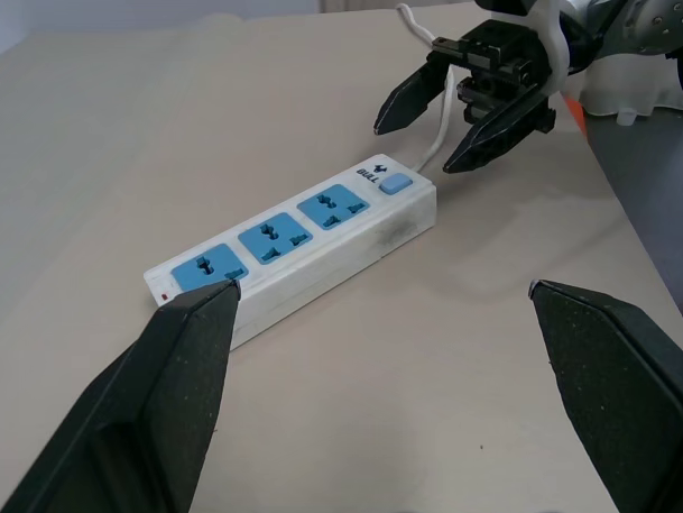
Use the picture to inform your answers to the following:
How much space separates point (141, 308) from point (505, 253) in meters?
0.225

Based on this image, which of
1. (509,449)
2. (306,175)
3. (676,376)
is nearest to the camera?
(676,376)

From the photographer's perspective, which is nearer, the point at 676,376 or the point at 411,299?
the point at 676,376

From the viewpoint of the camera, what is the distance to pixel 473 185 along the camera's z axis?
0.320 meters

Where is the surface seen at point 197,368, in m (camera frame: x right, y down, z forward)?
(-0.025, 0.020, 0.077)

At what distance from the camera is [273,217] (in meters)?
0.272

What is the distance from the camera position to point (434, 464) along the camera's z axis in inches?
7.31

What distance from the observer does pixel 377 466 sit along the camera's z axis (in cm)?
18.7

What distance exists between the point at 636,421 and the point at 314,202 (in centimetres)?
22.8

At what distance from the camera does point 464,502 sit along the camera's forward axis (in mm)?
174

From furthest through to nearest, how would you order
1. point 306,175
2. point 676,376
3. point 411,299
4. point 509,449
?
point 306,175 > point 411,299 > point 509,449 > point 676,376

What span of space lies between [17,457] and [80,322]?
0.080 metres

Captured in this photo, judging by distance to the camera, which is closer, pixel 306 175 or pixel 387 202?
pixel 387 202

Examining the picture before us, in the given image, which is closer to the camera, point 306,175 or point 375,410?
point 375,410

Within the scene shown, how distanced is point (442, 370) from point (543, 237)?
11.9cm

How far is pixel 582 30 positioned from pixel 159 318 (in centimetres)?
32.1

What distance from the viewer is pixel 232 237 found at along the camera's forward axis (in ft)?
0.862

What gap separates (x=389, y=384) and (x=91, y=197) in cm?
30.0

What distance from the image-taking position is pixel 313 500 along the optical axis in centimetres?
18.0

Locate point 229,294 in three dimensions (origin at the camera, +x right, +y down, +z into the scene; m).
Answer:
(-0.025, 0.008, 0.098)

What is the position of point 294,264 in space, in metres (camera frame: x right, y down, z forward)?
(-0.026, 0.004, 0.242)

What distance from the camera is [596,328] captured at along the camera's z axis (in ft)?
0.255

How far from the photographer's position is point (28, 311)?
0.914 ft
